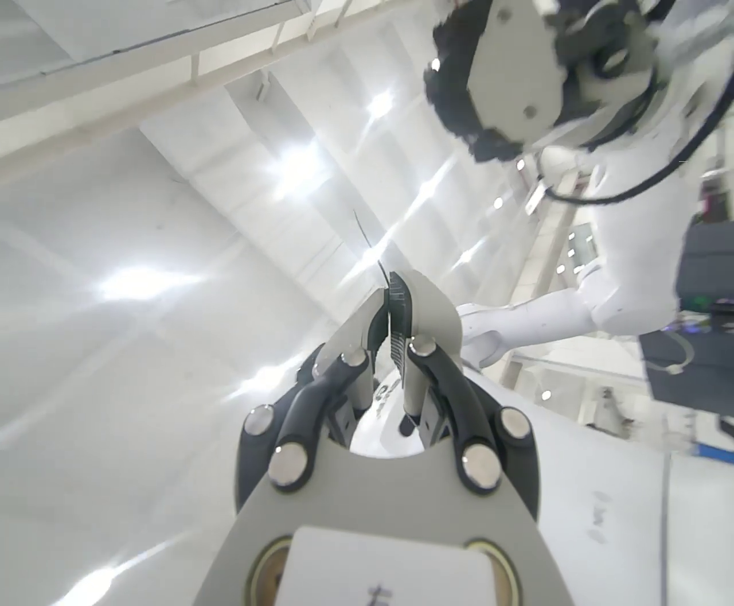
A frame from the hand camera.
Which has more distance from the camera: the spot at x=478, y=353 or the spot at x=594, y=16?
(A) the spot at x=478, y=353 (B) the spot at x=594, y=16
(A) the spot at x=478, y=353
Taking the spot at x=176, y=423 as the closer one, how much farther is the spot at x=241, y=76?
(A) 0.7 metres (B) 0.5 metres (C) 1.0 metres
(A) 0.7 metres
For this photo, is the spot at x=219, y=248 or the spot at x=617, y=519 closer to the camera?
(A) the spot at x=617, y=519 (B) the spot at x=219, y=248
(A) the spot at x=617, y=519
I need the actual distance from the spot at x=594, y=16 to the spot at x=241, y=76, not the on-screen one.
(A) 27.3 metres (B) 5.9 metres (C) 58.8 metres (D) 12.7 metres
(B) 5.9 metres
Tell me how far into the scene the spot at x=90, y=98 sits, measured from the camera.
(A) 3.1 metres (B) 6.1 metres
(A) 3.1 metres
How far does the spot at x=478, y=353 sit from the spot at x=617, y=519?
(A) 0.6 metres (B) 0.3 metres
(B) 0.3 metres
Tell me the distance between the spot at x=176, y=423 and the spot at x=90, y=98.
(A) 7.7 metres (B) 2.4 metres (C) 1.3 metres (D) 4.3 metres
(D) 4.3 metres
